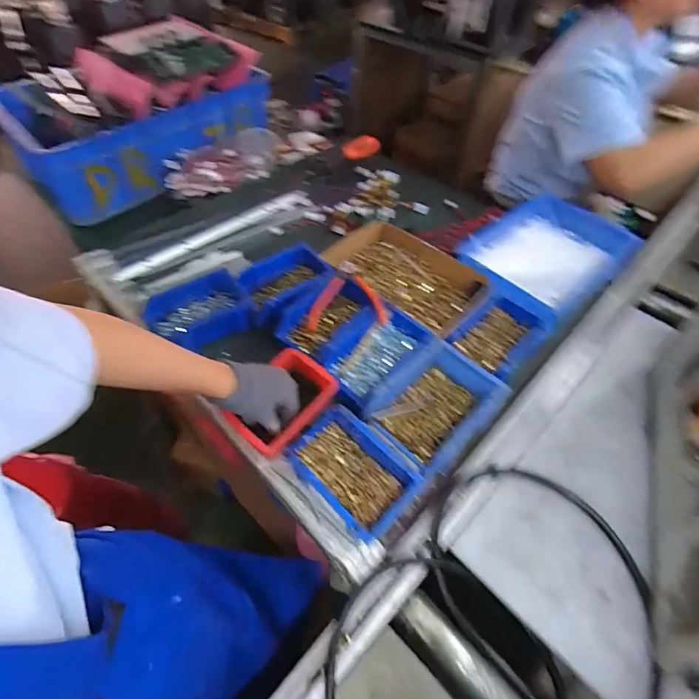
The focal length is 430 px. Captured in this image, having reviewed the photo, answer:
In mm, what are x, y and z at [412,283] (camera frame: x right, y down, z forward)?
(116, -126, 806)

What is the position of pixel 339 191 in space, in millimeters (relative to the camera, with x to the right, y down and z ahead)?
(-24, -371, 981)

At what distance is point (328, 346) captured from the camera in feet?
2.19

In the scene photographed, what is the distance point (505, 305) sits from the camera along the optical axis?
73.0cm

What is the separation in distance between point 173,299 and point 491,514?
1.965 ft

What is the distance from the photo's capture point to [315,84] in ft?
6.74

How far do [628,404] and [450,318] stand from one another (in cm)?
30.2

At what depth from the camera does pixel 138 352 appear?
1.453 feet

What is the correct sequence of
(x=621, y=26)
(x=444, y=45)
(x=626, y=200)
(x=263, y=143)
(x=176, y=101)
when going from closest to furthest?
(x=621, y=26)
(x=176, y=101)
(x=263, y=143)
(x=626, y=200)
(x=444, y=45)

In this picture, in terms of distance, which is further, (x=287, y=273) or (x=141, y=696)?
(x=287, y=273)

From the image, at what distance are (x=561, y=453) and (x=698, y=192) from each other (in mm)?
925

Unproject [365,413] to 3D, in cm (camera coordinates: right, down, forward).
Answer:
(2.1, 8.6, 60.2)

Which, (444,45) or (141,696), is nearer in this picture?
(141,696)

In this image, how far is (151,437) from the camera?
1.25 metres

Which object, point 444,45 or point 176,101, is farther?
point 444,45

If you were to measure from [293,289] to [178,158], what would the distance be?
60.6cm

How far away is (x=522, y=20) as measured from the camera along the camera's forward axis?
1.48m

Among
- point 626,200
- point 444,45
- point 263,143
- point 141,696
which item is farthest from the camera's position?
point 444,45

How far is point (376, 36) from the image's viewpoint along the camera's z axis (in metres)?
1.67

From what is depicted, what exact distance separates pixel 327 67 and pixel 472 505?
6.973 ft

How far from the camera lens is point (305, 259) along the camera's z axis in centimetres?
77.9

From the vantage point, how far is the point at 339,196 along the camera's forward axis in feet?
3.18

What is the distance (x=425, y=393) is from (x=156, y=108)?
0.90m
